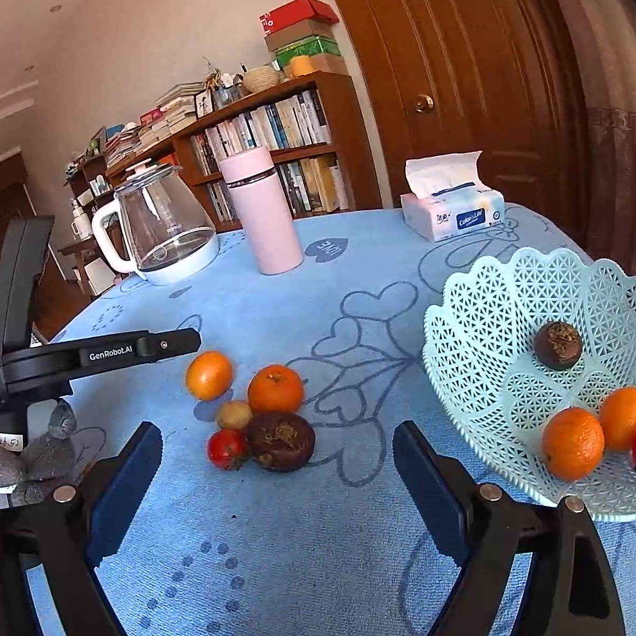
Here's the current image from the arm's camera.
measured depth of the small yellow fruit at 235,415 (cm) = 22
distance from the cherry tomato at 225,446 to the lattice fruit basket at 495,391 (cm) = 18
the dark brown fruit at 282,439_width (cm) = 4
